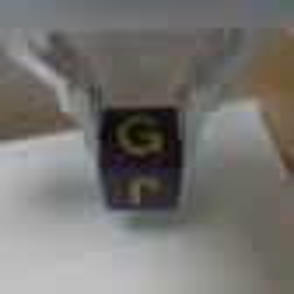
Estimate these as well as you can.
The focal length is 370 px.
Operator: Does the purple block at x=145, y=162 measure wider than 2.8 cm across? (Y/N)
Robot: Y.
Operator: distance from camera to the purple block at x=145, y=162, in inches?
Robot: Around 7.0 in.
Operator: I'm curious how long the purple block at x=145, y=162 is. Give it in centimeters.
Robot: Maybe 5.6 cm.
